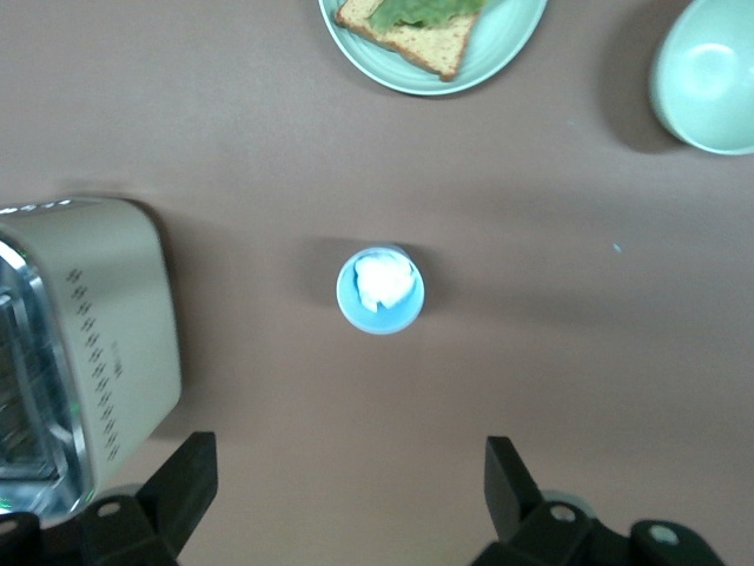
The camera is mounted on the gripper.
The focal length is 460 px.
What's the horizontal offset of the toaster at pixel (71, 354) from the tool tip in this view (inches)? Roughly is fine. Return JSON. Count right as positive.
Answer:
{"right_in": -9}
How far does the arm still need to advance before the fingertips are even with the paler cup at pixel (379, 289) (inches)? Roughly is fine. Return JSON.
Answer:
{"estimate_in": 11}
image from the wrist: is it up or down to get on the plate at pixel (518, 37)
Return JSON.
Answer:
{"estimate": "up"}
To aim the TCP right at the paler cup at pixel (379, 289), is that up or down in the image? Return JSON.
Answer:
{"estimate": "up"}
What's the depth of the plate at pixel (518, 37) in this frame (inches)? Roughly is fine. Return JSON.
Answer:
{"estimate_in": 16}
